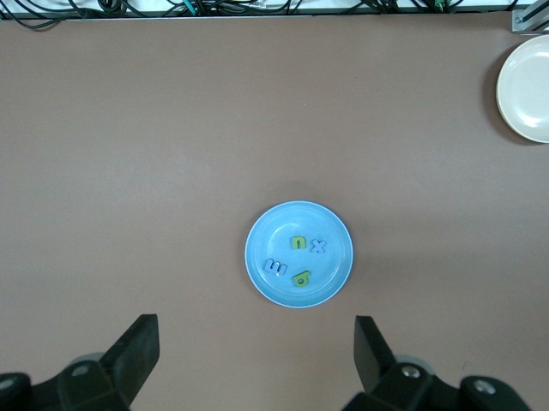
Has the surface at 183,300 got more than 200 centimetres of space between it and the camera? (yes/no)
Answer: No.
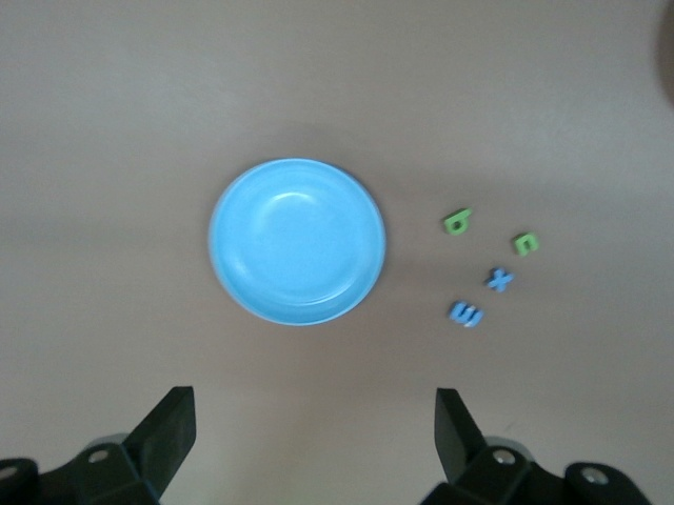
Has the surface at 56,319 got more than 100 centimetres of space between it and the camera? (yes/no)
Answer: No.
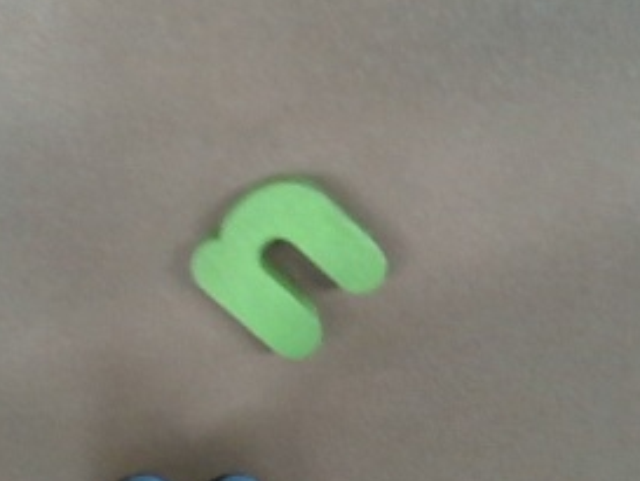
Has the surface at 465,55 got more than 20 centimetres of space between it and the camera? (yes/no)
Answer: No.
